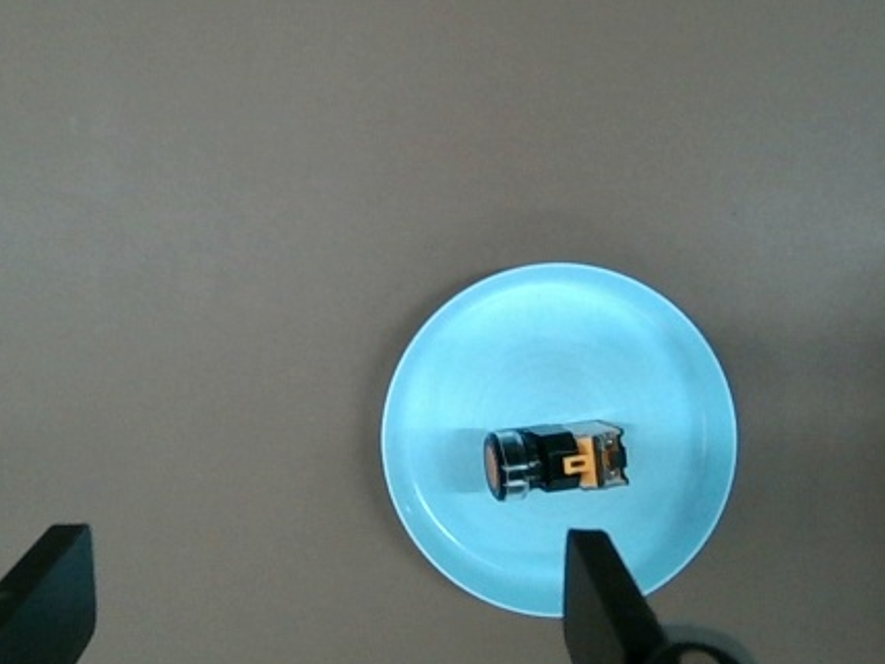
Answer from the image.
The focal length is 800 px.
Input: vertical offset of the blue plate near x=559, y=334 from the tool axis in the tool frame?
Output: Go 0.4 cm up.
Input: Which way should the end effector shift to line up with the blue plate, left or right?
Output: Confirmed: right.
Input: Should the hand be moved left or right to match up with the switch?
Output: For the switch, it's right.
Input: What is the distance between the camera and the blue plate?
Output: Depth: 43.3 cm.
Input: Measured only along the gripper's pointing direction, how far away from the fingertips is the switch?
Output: 23.0 cm from the fingertips.
